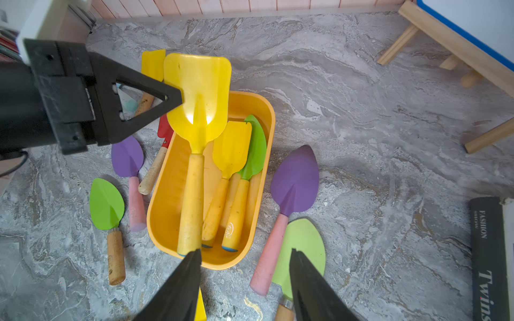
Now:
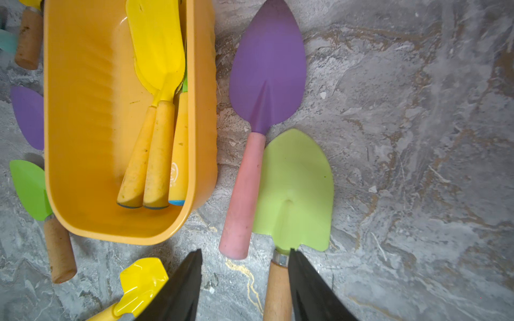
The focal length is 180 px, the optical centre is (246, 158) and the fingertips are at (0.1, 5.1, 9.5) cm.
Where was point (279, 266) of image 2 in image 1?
[285, 308]
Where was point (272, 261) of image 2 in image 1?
[280, 304]
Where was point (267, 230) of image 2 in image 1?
[279, 281]
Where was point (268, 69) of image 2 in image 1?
[297, 179]
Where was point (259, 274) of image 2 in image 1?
[267, 313]
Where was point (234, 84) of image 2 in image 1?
[276, 181]
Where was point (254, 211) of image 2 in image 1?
[276, 265]
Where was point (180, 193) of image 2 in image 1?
[233, 242]
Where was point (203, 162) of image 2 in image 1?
[255, 227]
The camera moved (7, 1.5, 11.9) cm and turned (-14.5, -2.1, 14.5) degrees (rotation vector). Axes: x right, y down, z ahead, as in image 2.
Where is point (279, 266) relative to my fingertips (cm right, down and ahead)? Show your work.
In image 1: (285, 308)
Lens distortion: small, but non-square pixels can throw off triangulation
Estimated depth ≈ 15.6 cm
Right of the camera ≈ 2.9 cm
Down from the camera ≈ 8.8 cm
Offset = (right, down, depth) - fingertips = (2.9, 8.8, 15.6) - (0.1, 5.1, 9.5) = (2.8, 3.7, 6.1) cm
Is that point where the fingertips would close? no
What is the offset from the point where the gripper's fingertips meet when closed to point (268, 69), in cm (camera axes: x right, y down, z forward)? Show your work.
In image 1: (297, 179)
Lens distortion: small, but non-square pixels can throw off triangulation
Estimated depth ≈ 17.0 cm
Right of the camera ≈ 2.1 cm
Down from the camera ≈ -7.9 cm
Offset = (right, down, depth) - fingertips = (2.1, -7.9, 17.0) - (0.1, 5.1, 9.5) = (2.0, -13.0, 7.5) cm
Is that point where the fingertips would close? no
